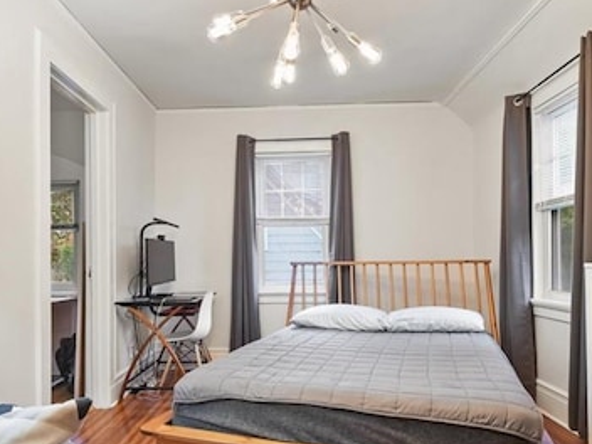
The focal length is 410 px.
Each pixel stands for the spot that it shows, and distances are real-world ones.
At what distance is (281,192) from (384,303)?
59.2 inches

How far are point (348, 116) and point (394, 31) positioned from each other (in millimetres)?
1385

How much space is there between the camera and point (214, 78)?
135 inches

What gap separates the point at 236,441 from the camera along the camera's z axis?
5.43 feet

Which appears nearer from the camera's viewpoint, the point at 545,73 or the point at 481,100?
the point at 545,73

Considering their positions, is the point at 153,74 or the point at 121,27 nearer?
the point at 121,27

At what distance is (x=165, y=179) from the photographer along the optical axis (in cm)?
419

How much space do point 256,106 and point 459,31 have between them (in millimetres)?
1989

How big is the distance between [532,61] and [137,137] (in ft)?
10.2

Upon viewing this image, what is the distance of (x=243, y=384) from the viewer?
1.73 meters

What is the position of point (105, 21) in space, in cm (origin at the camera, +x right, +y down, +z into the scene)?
(-117, -121, 256)

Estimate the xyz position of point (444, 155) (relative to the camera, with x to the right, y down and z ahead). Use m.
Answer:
(1.41, -0.62, 4.03)

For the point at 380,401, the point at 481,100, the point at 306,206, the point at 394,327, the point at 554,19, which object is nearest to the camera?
the point at 380,401

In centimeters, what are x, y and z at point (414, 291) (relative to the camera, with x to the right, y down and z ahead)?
(112, 68, 391)

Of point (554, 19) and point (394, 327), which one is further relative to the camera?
point (394, 327)

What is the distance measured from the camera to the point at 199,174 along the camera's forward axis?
4161 mm

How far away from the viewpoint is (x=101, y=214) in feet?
9.91

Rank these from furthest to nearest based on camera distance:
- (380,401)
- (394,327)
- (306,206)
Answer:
(306,206) → (394,327) → (380,401)

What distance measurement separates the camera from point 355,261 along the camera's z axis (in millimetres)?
3921

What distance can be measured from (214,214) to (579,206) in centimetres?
300

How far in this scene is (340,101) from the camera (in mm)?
4031

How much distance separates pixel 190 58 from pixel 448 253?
111 inches

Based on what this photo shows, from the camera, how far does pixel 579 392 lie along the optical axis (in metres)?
2.21
